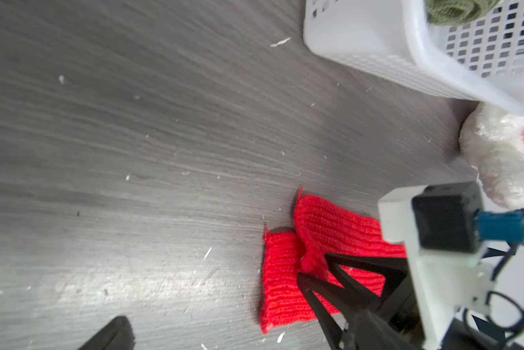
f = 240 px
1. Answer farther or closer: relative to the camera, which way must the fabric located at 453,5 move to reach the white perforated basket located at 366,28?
closer
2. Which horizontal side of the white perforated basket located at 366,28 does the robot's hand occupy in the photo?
left
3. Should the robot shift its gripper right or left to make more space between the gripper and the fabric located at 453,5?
left
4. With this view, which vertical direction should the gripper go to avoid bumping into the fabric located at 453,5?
down
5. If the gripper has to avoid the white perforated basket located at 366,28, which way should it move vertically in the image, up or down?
down
